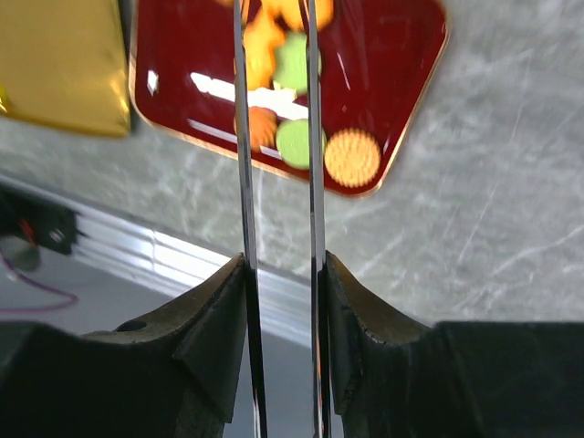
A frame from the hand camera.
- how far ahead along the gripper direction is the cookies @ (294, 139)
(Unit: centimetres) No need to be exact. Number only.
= 17
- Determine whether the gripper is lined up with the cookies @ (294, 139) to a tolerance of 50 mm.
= no
